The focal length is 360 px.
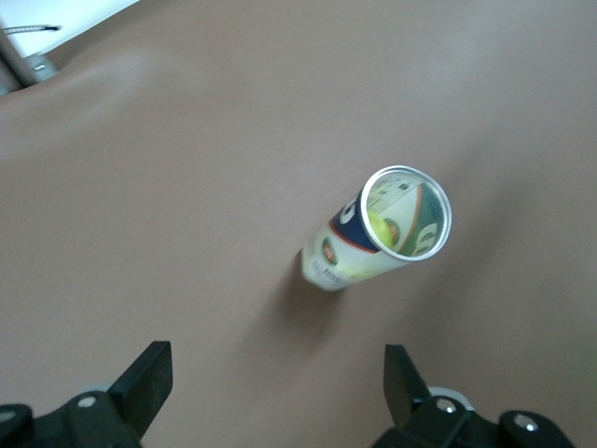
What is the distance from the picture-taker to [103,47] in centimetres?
47.3

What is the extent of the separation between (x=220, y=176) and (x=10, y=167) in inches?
9.16

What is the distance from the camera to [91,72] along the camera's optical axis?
459 mm

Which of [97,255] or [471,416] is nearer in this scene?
[471,416]

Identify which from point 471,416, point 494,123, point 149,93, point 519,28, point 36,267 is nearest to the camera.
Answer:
point 471,416

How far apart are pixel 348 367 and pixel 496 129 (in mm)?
459

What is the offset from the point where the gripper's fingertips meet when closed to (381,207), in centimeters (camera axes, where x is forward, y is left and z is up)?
(16.8, -8.4, 8.1)

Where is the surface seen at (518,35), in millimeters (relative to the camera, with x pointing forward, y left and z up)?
(678, -410, 365)

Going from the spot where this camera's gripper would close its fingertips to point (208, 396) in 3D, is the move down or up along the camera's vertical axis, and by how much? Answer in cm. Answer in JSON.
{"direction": "down", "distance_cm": 12.1}

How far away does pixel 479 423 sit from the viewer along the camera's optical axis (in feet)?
0.34

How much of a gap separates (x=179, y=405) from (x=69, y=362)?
0.12m

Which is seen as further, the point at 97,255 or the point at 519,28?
the point at 519,28

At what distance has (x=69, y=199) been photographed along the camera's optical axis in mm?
412

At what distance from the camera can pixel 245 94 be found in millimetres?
505

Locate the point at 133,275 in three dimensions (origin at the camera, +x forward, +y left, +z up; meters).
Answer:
(0.406, 0.189, -0.054)

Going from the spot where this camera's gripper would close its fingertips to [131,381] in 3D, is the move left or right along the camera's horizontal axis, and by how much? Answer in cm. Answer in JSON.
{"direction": "left", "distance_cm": 4.6}

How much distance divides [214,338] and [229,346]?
0.02 m

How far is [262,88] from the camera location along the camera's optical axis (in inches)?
20.24

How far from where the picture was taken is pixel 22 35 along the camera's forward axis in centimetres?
44.7

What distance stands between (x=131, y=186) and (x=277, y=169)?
0.595ft

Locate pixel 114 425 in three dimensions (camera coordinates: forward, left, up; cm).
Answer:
(9.3, 4.8, -5.1)

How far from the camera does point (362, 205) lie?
0.867 ft

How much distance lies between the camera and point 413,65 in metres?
0.59

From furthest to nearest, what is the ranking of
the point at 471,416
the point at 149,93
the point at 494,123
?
the point at 494,123 > the point at 149,93 > the point at 471,416

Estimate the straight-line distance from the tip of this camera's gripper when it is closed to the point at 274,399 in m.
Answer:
0.28
